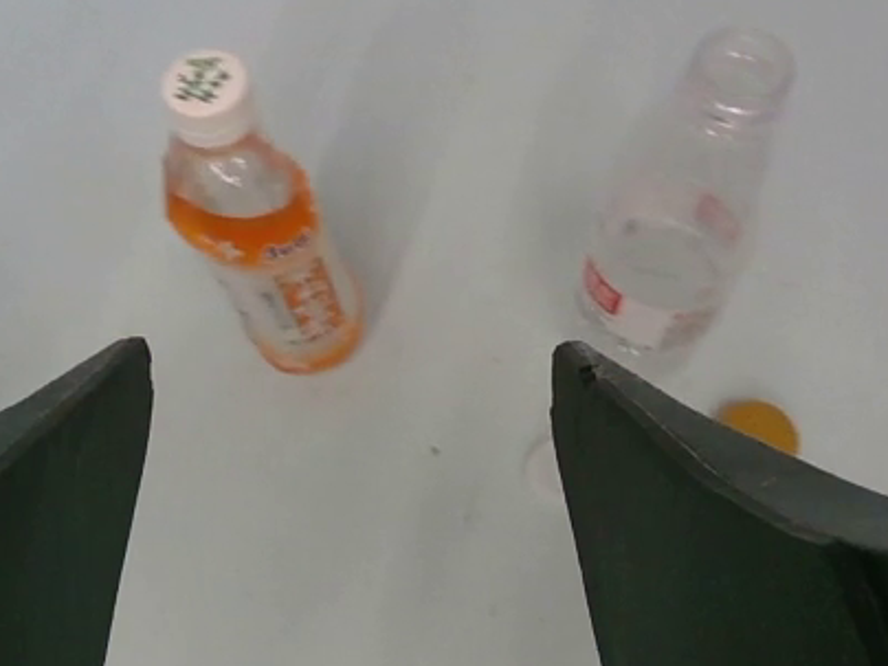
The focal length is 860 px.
Input: Looking at the picture, is the bottle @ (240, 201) down or up from the white cap @ (205, 91)? Just say which.
Output: Down
Input: In terms of width, is the white cap @ (205, 91) larger than 0.07 m? Answer yes or no.
Output: No
Input: Considering only horizontal position, should the bottle be moved right or left to be centred in the frame?
Output: Right
